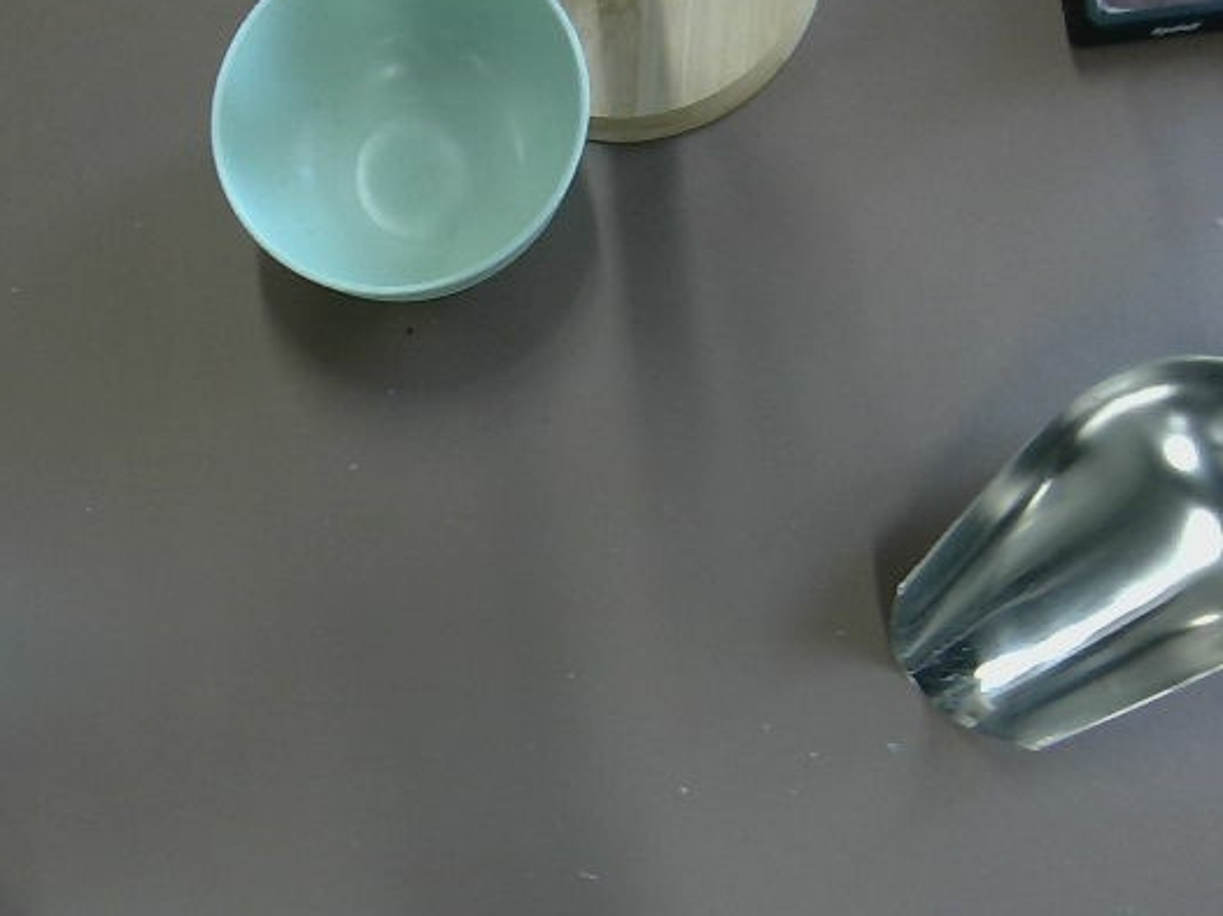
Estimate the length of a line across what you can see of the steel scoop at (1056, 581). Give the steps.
Real span ~ 10.7 cm
Edges: (1056, 420), (1056, 740)
Apparent span = 740 - 420 = 320 px
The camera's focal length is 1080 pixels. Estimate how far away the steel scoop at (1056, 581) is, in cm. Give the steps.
Distance = focal length * real span / apparent span = 1080 * 10.7 / 320 = 36.1 cm
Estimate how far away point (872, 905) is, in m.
0.379
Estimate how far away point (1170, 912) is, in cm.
36.7
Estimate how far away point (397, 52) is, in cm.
41.9
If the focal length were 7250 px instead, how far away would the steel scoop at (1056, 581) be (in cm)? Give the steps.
Distance = focal length * real span / apparent span = 7250 * 10.7 / 320 = 242.4 cm
